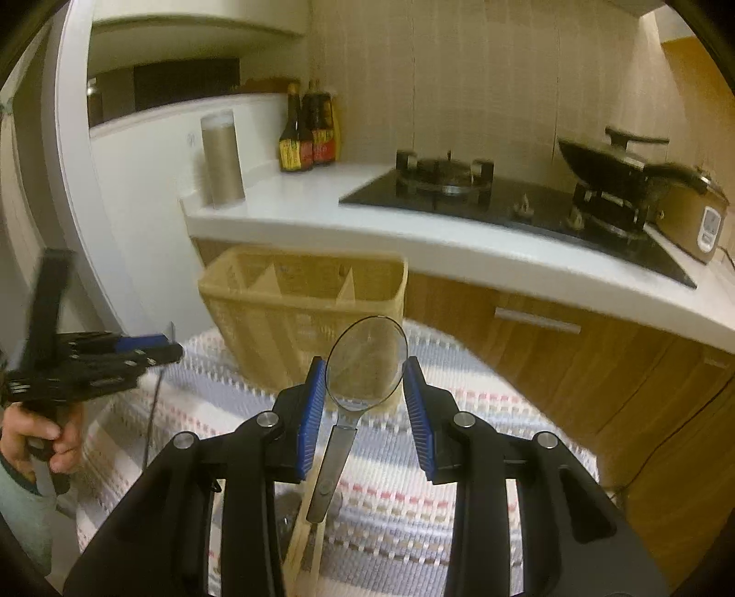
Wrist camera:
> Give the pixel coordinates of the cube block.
Can't see any cube block
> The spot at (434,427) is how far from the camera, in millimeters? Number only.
78
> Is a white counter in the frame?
Yep
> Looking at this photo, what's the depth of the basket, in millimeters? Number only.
200
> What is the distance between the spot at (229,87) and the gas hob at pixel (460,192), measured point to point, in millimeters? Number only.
977
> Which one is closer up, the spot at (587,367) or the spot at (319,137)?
spot at (587,367)
